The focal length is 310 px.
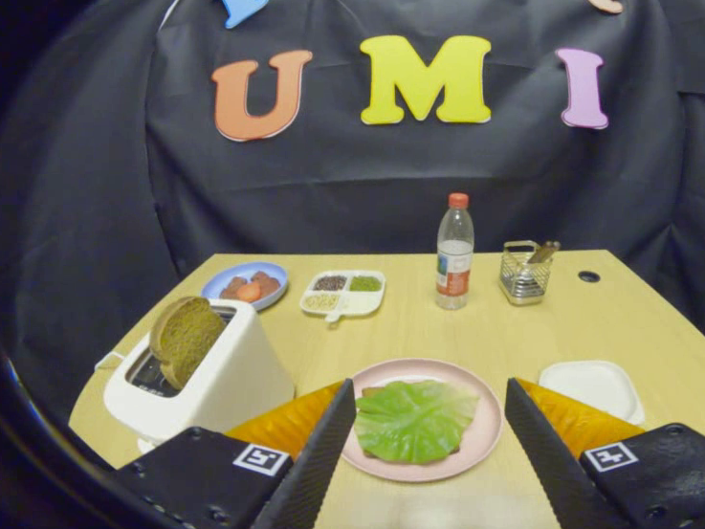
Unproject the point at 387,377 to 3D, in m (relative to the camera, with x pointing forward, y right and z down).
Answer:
(0.395, 0.040, 0.177)

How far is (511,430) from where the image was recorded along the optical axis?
28.3cm

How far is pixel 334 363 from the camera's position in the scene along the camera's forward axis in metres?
0.451

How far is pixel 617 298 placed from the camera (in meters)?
0.466

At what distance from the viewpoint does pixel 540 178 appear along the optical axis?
2.452ft

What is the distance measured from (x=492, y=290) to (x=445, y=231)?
21.8 centimetres

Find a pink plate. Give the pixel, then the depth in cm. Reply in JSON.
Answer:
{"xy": [487, 434], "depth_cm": 27.9}

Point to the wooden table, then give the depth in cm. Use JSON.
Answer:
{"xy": [488, 334], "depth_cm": 47.5}

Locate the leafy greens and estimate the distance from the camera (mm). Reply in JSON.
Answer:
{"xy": [413, 420], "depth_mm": 306}

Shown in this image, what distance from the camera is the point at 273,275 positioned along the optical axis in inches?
26.89

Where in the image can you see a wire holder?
[526,272]

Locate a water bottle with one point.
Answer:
[454, 253]

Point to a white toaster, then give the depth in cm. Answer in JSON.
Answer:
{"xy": [220, 382], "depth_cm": 22.9}

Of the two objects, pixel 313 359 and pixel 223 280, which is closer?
pixel 313 359

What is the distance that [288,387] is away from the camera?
1.186ft

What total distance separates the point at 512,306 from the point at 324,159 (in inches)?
25.55

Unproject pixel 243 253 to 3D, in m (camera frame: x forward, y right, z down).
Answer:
(0.956, -0.358, -0.037)

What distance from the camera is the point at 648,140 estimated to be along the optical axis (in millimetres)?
546

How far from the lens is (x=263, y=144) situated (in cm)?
81.1

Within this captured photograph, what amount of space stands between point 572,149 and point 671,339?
68.5cm

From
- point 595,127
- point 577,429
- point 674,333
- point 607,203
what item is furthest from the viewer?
point 607,203

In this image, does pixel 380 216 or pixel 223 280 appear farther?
pixel 380 216

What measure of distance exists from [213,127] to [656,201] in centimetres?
147.2
